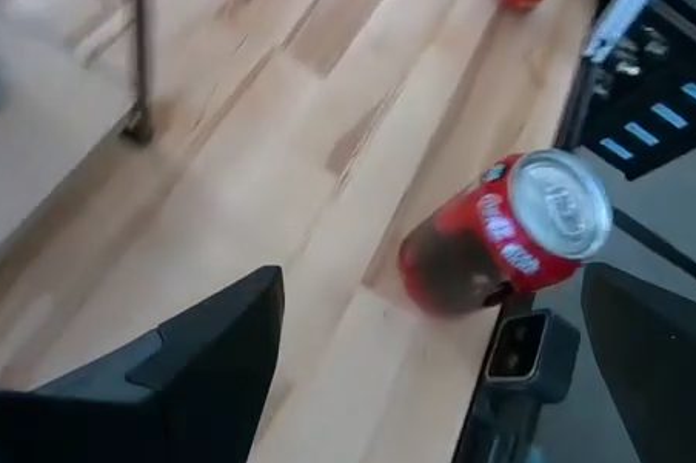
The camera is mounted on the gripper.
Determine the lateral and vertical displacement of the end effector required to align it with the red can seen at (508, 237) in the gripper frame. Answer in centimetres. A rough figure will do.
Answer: Shift 4 centimetres to the right and 4 centimetres down.
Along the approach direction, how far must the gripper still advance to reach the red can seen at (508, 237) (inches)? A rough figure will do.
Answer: 4 inches more.
